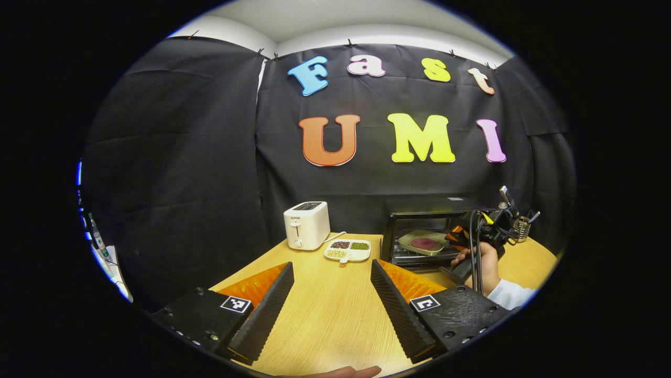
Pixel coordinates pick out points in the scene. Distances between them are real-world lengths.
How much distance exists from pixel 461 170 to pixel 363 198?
1.872 ft

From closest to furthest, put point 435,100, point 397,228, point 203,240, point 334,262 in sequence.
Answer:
point 397,228 → point 334,262 → point 203,240 → point 435,100

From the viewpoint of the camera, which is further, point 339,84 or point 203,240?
point 339,84

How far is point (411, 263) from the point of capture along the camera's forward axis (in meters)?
0.39

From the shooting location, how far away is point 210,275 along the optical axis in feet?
1.84

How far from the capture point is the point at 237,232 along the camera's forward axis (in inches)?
29.58

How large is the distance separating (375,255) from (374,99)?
0.87 m

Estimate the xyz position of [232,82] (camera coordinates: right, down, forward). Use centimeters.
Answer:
(-58.9, -72.4, 62.3)

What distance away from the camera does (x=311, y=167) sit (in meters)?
0.86

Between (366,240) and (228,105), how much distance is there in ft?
3.40

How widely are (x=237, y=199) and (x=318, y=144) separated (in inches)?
21.21

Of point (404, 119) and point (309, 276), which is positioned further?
point (404, 119)

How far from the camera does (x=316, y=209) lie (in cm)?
60.7

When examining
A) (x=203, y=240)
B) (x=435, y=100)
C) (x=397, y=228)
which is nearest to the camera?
(x=397, y=228)

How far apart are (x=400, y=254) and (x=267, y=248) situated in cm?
80.1

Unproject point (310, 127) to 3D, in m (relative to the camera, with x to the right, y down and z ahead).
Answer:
(-0.128, -0.398, 0.842)

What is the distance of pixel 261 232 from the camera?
0.89 meters

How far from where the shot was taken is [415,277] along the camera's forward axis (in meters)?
0.10

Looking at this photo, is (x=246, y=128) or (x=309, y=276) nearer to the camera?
(x=309, y=276)

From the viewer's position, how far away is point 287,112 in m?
0.84

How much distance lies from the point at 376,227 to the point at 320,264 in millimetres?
444

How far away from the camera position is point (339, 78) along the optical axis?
78.0 cm

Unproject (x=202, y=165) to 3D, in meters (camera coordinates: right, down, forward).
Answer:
(-0.605, -0.139, 0.582)
